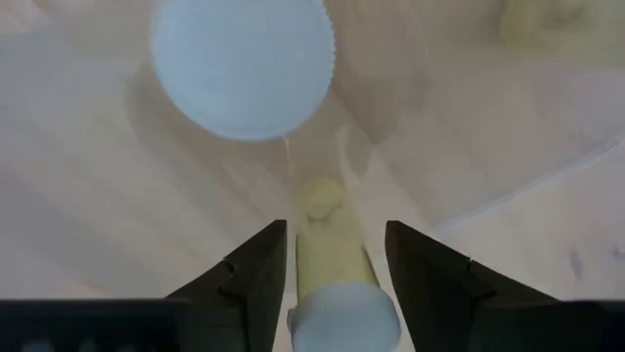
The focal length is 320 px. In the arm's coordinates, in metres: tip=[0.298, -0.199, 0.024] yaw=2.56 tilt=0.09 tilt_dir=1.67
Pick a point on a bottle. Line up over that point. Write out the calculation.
Bottle: pixel (332, 264)
Where the gripper would land: (342, 230)
Error right in the image ≈ -0.005 m
Error up in the image ≈ 0.000 m
Image right, in the arm's axes = (cos(yaw), sin(yaw)) = (cos(2.56), sin(2.56)) = (-0.836, 0.549)
Image up, in the arm's axes = (-sin(yaw), cos(yaw)) = (-0.549, -0.836)
Move = error right × image right + error up × image up = -0.005 × (-0.836, 0.549) + 0.000 × (-0.549, -0.836) = (0.004, -0.003) m
Target = tip + move = (0.298, -0.199) + (0.004, -0.003) = (0.302, -0.202) m
Length of the move = √(0.004² + (-0.003)²) = 0.005 m
Lined up before moving (within 0.02 m)? 0.005 < 0.02, so yes
